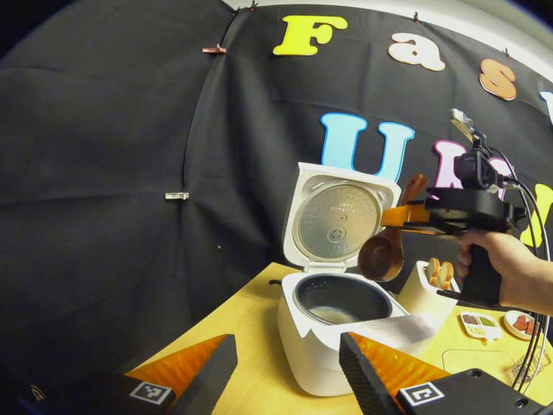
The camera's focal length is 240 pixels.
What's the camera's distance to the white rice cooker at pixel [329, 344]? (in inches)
around 9.9 inches
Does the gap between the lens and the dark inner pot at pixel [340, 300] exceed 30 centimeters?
yes
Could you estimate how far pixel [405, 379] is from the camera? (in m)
around 0.065 meters
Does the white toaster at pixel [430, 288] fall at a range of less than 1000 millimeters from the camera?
yes
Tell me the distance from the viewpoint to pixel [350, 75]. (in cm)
around 72.2 centimeters
